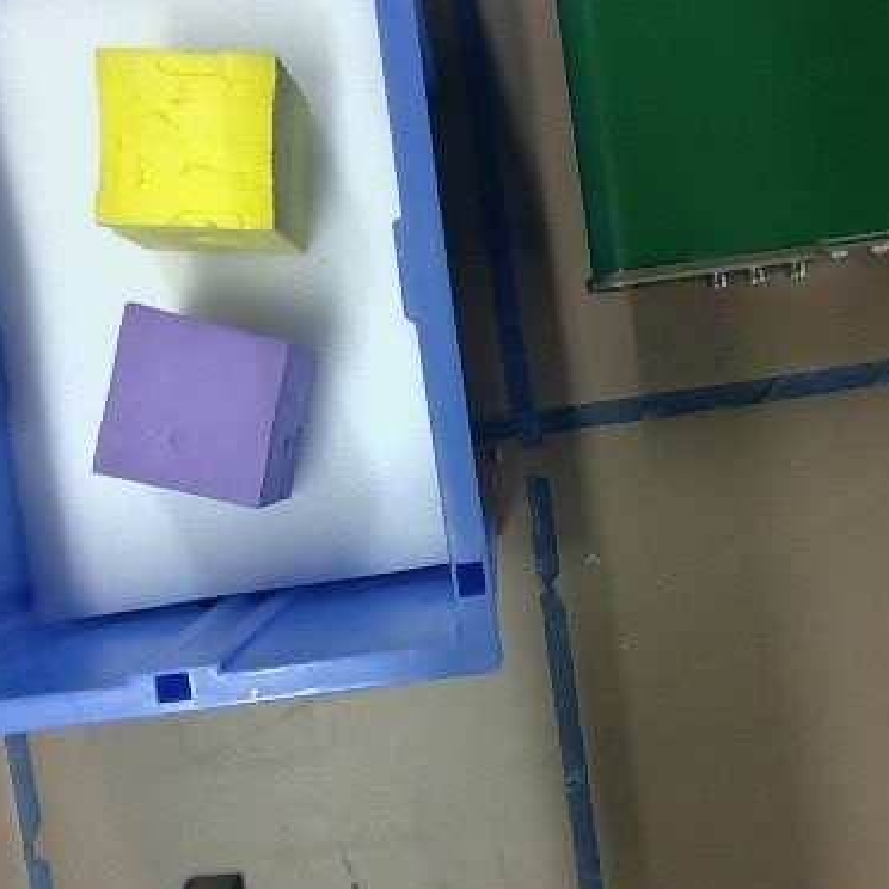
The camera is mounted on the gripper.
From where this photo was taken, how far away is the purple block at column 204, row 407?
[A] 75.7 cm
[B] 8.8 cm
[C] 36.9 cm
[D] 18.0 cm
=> C
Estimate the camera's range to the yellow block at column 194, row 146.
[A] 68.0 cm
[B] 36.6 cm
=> B
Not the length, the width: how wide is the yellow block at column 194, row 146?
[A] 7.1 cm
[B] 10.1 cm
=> A
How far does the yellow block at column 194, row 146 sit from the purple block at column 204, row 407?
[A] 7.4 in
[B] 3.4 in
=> B
